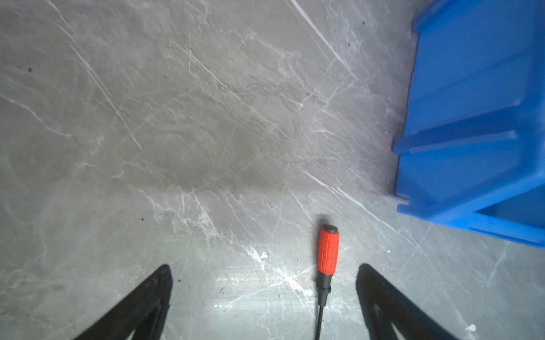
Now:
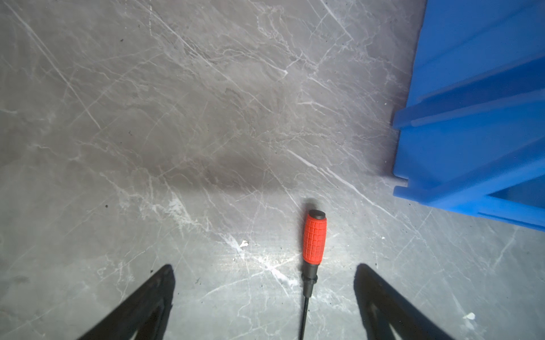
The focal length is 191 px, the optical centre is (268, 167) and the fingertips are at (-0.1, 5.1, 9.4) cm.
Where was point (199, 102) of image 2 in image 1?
[228, 128]
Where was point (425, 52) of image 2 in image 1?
[419, 92]
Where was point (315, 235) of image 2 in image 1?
[329, 247]
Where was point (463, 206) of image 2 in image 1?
[457, 222]
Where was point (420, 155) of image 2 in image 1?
[418, 177]
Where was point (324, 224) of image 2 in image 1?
[337, 237]
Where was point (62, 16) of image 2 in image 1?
[117, 56]
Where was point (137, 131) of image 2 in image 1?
[174, 153]
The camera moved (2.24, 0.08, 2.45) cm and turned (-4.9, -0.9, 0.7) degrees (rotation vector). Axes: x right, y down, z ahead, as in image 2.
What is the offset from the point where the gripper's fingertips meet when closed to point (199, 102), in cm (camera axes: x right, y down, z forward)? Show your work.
In image 1: (228, 128)
Lens distortion: small
Without the rotation = (228, 128) rotated by (4.9, 0.9, -0.7) degrees = (230, 111)
Parallax in x = 230 − 199 = 31 px
Pixels from centre = 230 − 268 = -38 px
Depth = (focal length × move right − pixels from centre × move ahead) ÷ parallax = (191 × 2.24 − (-38) × 2.45) ÷ 31 = (427.84 − (-93.1)) ÷ 31 = 520.94 ÷ 31 = 16.8 cm
Right of the camera ≈ -6.0 cm
Down from the camera ≈ -5.4 cm
From the fingertips = (right, down, depth) − fingertips = (-6.0, -5.4, 16.8) − (-0.1, 5.1, 9.4) = (-5.9, -10.5, 7.4) cm
Is that point where the fingertips would close? no
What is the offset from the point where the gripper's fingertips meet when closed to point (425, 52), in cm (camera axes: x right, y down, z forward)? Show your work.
In image 1: (419, 92)
Lens distortion: small, but non-square pixels can throw off triangulation
Depth ≈ 17.1 cm
Right of the camera ≈ 14.2 cm
Down from the camera ≈ -9.6 cm
From the fingertips = (right, down, depth) − fingertips = (14.2, -9.6, 17.1) − (-0.1, 5.1, 9.4) = (14.3, -14.7, 7.7) cm
Is that point where the fingertips would close? no
